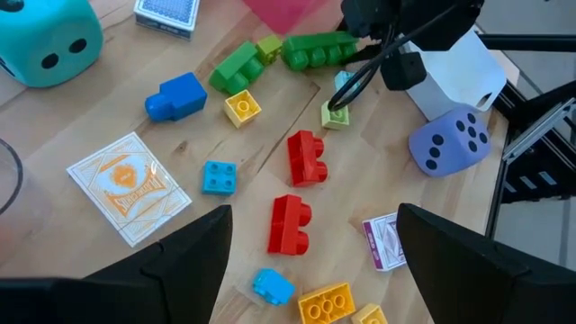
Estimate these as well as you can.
Q: Camera-wise, the point at (67, 195) or the point at (368, 146), which is closer?
A: The point at (67, 195) is closest.
Q: Compute the depth of the point at (130, 238) in camera coordinates.
A: The camera is 0.258 m from the point at (130, 238).
Q: What depth would a depth sensor at the camera report for the point at (476, 286)?
A: It's about 0.068 m away.
Q: The point at (368, 146) to the point at (67, 195), how far?
A: They're about 0.364 m apart.
